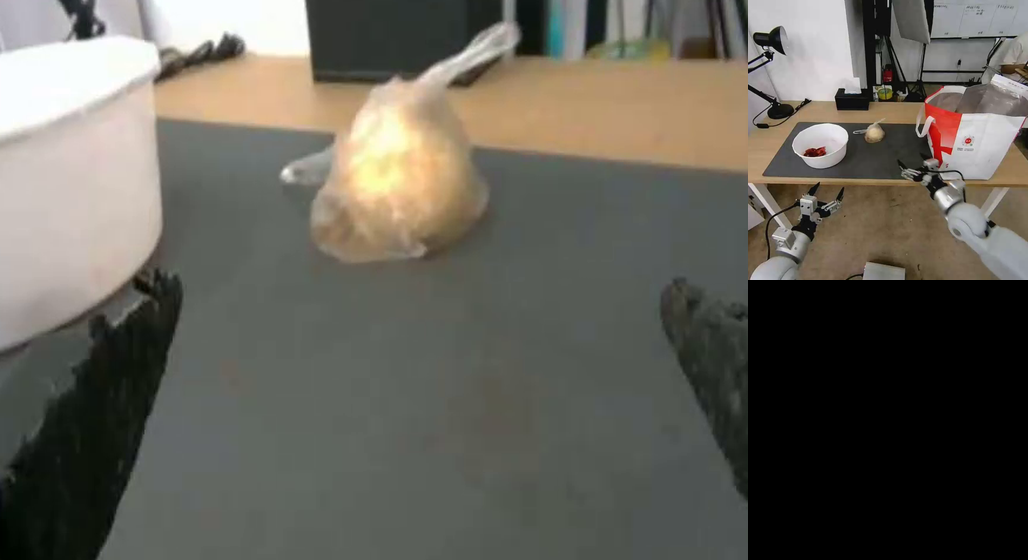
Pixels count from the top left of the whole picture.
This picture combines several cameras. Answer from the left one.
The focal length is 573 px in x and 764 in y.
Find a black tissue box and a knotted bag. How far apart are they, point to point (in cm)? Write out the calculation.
Black tissue box: pixel (404, 13), depth ≈ 61.5 cm
Knotted bag: pixel (400, 171), depth ≈ 34.1 cm
Gap in the image plane ≈ 17.5 cm
Depth gap = 61.5 − 34.1 = 27.4 cm
Distance = √(gap in the image plane² + depth gap²) = √(17.5² + 27.4²) = 32.5 cm
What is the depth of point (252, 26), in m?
0.884
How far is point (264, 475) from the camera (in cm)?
24.9
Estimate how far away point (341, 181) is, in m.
0.359
